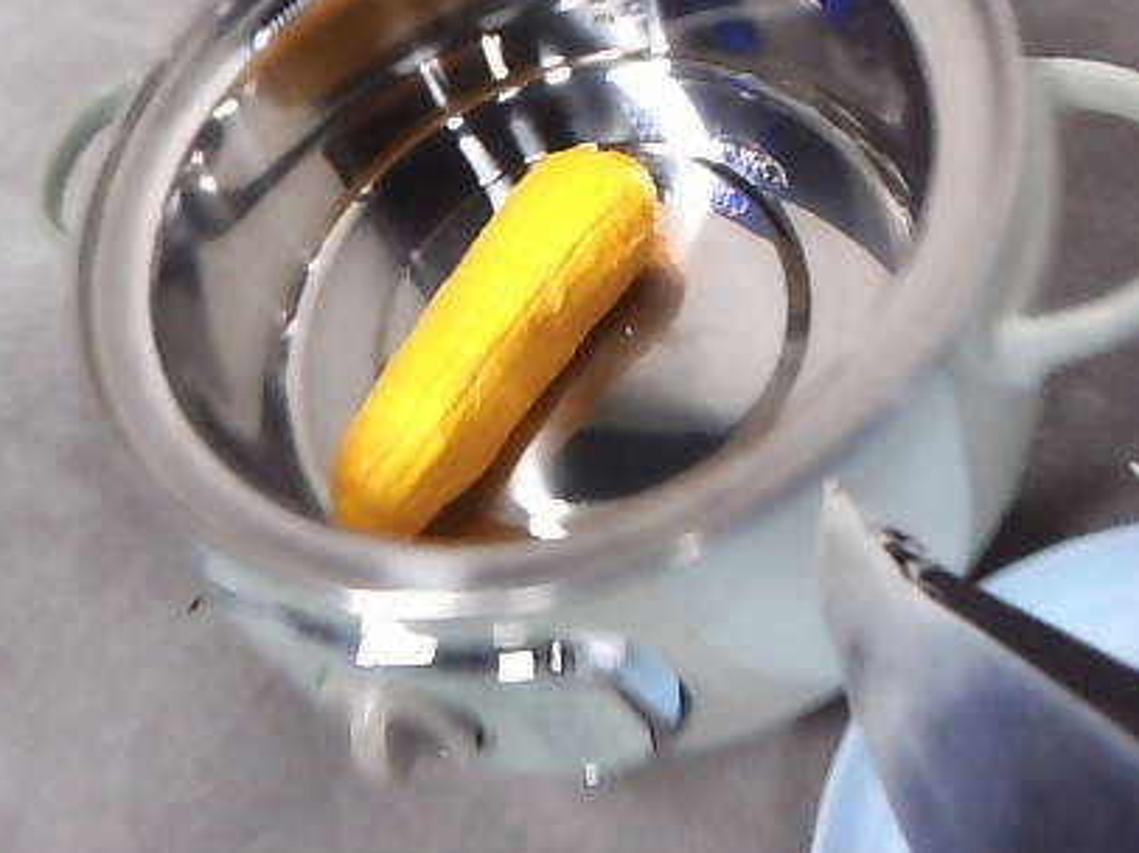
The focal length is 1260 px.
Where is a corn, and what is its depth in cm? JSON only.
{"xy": [495, 335], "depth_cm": 34.0}
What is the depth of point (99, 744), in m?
0.42
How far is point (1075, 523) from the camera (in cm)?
34.4
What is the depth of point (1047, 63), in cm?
28.4
